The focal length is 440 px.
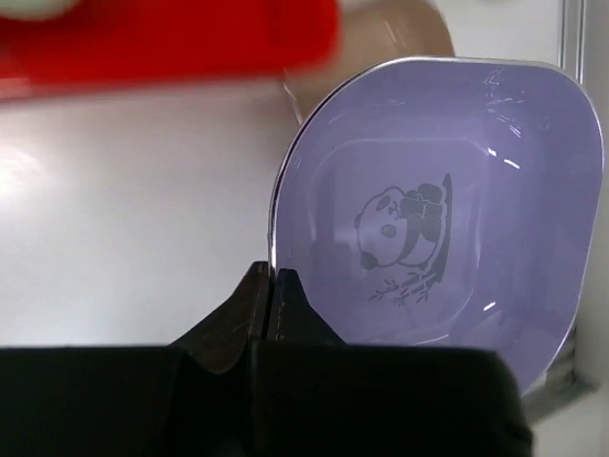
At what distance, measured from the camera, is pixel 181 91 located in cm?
28.4

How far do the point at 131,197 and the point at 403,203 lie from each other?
186mm

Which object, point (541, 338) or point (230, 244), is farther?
point (230, 244)

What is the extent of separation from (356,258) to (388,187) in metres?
0.032

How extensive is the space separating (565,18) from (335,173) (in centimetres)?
42.7

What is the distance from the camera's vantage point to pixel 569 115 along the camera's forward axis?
162 mm

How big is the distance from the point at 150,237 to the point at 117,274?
3.2cm

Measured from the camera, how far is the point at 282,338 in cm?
8.2

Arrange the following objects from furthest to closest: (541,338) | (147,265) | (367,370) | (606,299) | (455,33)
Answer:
(606,299) → (455,33) → (147,265) → (541,338) → (367,370)

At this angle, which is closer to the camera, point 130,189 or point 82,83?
point 82,83

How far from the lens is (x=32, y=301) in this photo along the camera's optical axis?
266mm

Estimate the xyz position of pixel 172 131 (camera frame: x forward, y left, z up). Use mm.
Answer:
(286, 88, 64)

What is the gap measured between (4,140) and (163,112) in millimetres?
93

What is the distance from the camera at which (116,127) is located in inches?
10.65

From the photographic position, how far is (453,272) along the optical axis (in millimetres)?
193

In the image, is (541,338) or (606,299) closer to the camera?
(541,338)

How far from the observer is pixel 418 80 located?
15.0cm

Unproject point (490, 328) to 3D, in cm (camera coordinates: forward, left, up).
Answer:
(19.5, -8.3, -4.5)

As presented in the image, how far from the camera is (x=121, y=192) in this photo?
27.8 cm

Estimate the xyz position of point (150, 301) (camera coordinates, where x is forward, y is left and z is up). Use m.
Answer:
(0.299, 0.107, -0.051)

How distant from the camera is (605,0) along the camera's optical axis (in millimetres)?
476

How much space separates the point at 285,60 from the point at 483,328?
0.559 ft

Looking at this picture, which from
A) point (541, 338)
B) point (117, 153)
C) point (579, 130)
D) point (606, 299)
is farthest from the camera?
point (606, 299)
